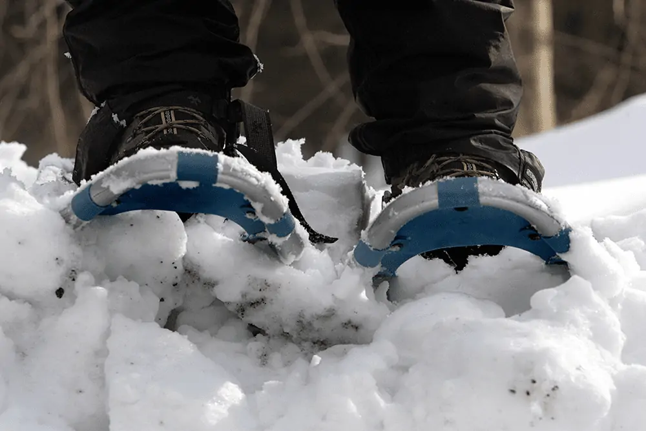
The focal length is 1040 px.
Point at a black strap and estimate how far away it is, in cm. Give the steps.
Location: (267, 156)
Opposite edges: (236, 100), (317, 242)
Apparent size = √((317 - 236)² + (242 - 100)²) = 163 px
Actual size ≈ 16.0 cm
Distance = focal length × actual size / apparent size = 1040 × 16.0 / 163 = 102.1 cm
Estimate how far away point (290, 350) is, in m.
0.80
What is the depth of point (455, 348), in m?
0.74
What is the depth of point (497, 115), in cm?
100.8
